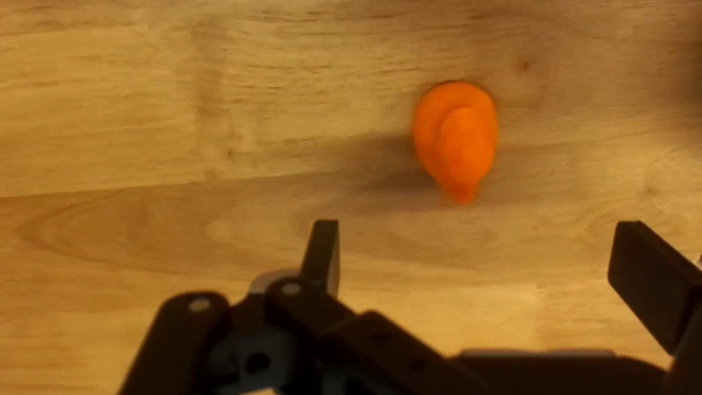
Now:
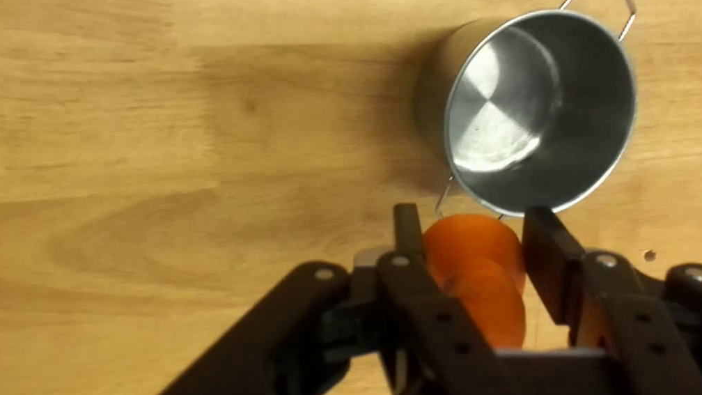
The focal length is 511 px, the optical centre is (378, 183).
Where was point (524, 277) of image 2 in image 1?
moved
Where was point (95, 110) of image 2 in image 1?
[347, 76]
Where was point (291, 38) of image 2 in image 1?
out of view
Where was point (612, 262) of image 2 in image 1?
on the gripper
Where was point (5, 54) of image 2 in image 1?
[255, 17]
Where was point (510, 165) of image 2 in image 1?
out of view
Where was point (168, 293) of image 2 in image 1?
[411, 270]
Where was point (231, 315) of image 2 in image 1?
[474, 294]
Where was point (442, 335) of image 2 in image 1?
on the gripper
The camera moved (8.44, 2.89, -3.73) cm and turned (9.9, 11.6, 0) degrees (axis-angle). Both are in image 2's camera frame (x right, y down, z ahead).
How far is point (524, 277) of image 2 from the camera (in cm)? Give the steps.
In image 1: it moved, so can't triangulate
Depth: about 16.3 cm
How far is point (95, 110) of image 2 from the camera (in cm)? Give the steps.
In image 1: (347, 76)
Lens distortion: small
With the camera's turn undone = (347, 76) rotated by (-9.9, -11.6, 0) degrees = (242, 164)
Parallax in x = 242 - 95 = 147 px
Pixels from centre = 242 - 378 = -136 px
Depth = (focal length * move right - pixels from centre * move ahead) / parallax = (511 * 8.44 - (-136) * (-3.73)) / 147 = (4312.84 - 507.28) / 147 = 3805.56 / 147 = 25.9 cm
